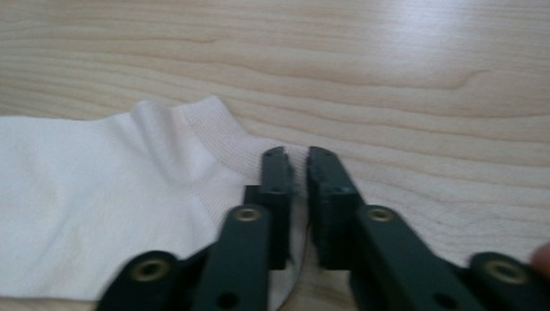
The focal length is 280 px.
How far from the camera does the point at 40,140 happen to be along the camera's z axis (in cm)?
14.5

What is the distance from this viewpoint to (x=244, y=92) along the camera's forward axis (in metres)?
0.14

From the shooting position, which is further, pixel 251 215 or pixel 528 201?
pixel 528 201

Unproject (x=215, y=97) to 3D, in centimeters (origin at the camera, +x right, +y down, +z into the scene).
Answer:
(-2.9, -2.9, 14.0)

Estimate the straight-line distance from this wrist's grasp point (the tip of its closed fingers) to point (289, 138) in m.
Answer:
0.02

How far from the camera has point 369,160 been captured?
4.51 inches

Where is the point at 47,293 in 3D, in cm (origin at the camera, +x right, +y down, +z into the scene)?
(-8.7, 5.3, 10.8)

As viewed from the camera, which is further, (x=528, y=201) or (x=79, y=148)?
(x=79, y=148)

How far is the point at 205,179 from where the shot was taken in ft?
0.33

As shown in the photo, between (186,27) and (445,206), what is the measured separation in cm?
16.5

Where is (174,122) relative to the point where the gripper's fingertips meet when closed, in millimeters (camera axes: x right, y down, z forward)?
(-53, -21, 13)

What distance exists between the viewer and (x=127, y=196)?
0.12 meters

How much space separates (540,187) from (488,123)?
0.095ft

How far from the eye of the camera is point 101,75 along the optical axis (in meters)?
0.16

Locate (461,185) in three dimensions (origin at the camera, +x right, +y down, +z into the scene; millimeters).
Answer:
(70, 12, 104)

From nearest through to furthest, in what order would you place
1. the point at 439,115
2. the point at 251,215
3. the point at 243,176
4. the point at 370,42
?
1. the point at 251,215
2. the point at 243,176
3. the point at 439,115
4. the point at 370,42

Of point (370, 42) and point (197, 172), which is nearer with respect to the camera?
point (197, 172)

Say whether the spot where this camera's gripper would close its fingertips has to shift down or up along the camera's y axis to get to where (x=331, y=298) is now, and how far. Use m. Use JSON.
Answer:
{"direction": "down", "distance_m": 0.042}

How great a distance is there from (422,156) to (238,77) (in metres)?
0.09

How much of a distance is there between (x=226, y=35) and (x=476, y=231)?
5.93 inches

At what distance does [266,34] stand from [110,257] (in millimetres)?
132

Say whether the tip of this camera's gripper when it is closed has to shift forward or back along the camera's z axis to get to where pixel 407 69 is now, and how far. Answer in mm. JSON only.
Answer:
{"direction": "forward", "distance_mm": 19}

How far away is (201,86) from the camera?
5.77 inches

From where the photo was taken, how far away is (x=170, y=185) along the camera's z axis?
0.337ft

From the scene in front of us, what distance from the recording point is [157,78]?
0.506ft

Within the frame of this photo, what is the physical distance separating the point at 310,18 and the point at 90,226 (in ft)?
0.49

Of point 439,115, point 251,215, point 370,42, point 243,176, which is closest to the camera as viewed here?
point 251,215
